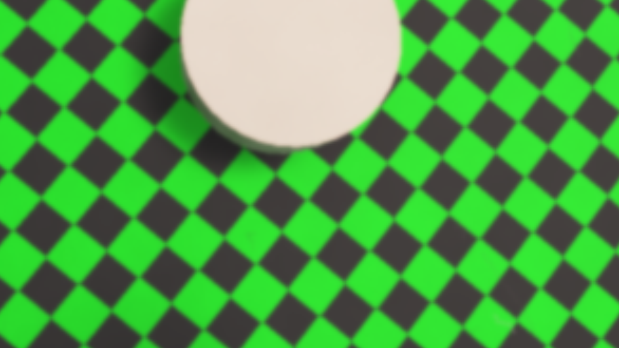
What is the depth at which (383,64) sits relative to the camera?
0.200 meters

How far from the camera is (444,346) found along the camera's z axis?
0.225 m

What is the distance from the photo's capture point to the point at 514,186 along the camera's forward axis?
23.0 cm

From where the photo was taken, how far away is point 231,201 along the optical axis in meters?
0.218

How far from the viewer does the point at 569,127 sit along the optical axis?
23.3 cm

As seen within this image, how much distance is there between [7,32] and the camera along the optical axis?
211mm

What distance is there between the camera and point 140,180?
215 millimetres
